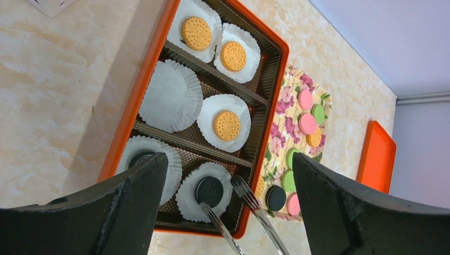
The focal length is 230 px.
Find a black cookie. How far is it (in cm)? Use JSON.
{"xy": [208, 191], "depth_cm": 34.2}
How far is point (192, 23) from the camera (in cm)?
32.9
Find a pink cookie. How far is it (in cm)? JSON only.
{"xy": [306, 121], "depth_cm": 48.6}
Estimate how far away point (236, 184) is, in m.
0.359
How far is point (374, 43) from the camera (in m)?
0.630
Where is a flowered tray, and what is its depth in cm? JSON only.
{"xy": [286, 138], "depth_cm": 46.4}
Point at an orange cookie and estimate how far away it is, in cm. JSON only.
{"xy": [233, 56], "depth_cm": 37.6}
